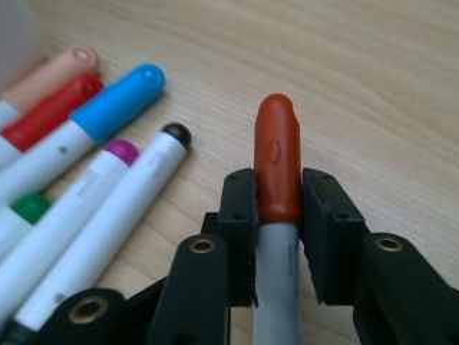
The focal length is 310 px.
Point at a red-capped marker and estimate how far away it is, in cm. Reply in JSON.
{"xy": [20, 134], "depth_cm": 12.9}
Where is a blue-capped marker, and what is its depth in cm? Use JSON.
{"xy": [114, 108], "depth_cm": 13.8}
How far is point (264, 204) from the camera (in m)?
0.093
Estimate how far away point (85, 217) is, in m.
0.115
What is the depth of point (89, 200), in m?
0.117
